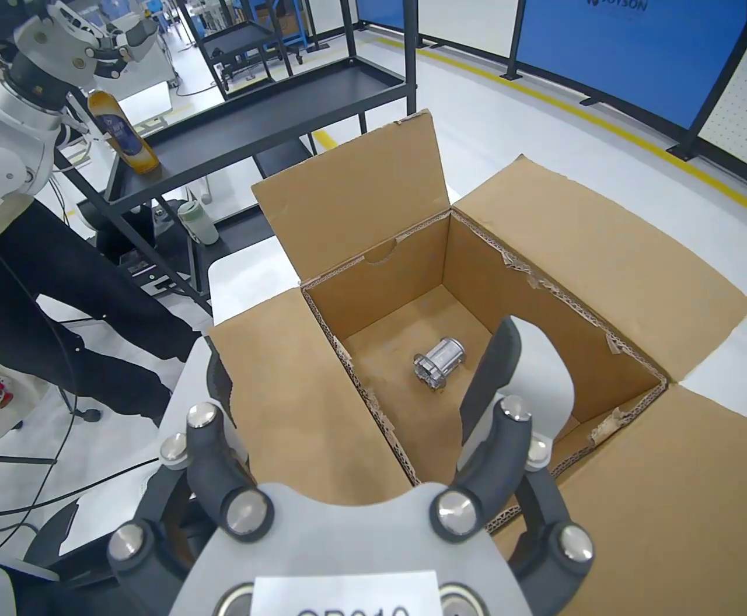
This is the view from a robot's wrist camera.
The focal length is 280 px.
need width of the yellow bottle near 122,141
2.5 inches.

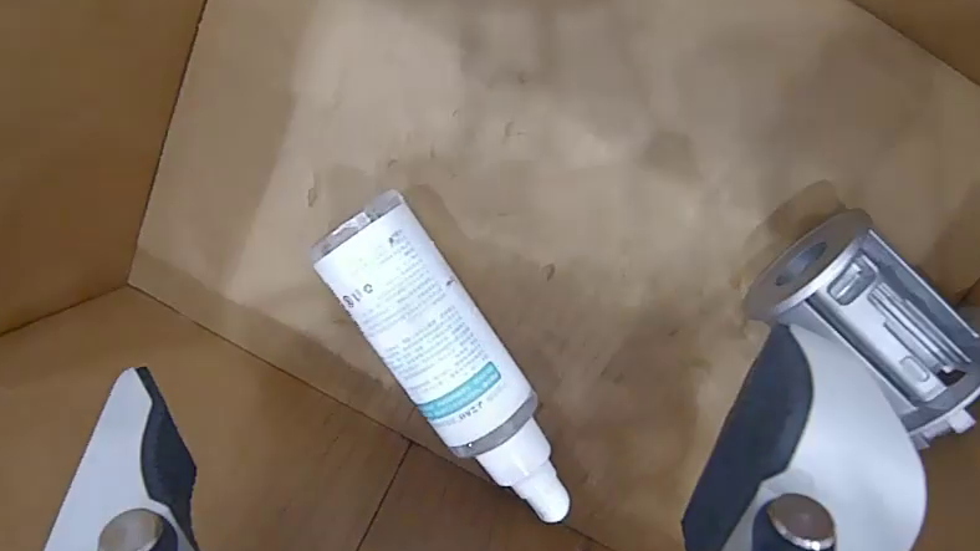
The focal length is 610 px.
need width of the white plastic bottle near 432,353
1.5 inches.

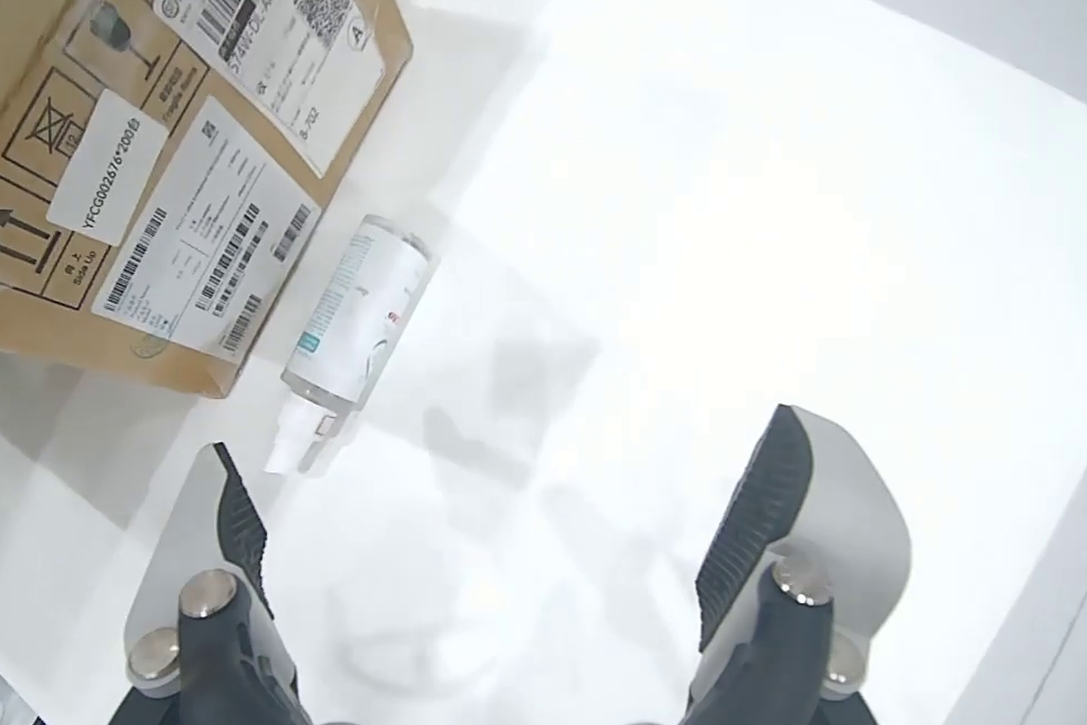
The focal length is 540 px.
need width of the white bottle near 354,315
1.7 inches.

